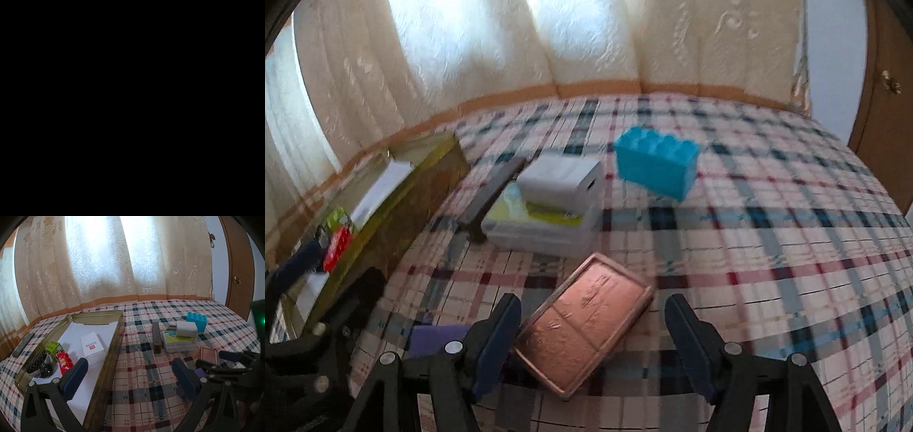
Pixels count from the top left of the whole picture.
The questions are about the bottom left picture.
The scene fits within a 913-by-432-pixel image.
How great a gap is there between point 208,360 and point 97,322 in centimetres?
31.7

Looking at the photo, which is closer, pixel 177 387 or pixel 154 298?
pixel 177 387

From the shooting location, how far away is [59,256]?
0.283 metres

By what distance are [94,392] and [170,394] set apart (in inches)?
4.45

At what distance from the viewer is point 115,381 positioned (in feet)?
0.518

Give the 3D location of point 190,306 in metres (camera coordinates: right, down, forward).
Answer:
(0.286, -0.108, 0.400)

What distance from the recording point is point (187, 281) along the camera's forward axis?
1.363ft

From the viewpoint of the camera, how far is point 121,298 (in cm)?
46.4

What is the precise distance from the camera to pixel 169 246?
31.9 centimetres

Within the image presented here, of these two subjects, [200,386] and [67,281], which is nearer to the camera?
[200,386]

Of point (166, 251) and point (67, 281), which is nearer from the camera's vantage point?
point (166, 251)

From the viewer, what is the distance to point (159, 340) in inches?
7.92

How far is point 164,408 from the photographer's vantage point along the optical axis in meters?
0.109

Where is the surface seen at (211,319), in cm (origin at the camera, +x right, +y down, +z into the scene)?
(32.2, -4.0, 29.6)

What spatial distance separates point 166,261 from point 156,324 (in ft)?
1.109

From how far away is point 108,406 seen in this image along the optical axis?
119 millimetres

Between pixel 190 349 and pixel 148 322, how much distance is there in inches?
6.24
